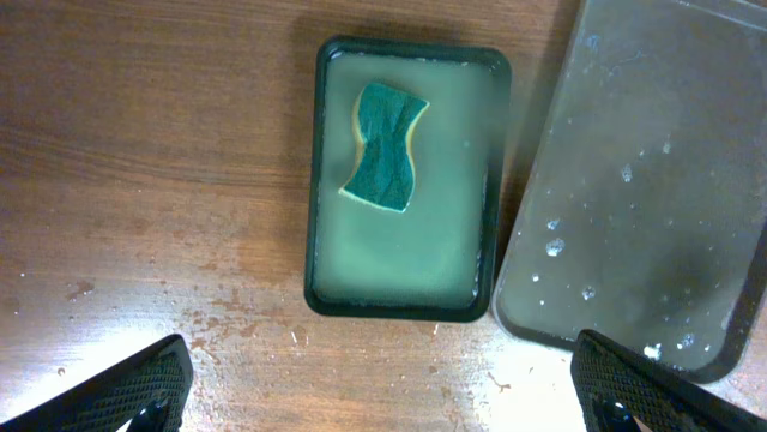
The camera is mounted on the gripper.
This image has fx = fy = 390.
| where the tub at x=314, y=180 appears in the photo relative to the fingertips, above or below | above |
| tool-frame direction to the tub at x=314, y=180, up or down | down |
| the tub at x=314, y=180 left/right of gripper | left |
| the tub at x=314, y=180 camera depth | 404 mm |
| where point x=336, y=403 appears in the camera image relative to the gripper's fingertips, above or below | below |
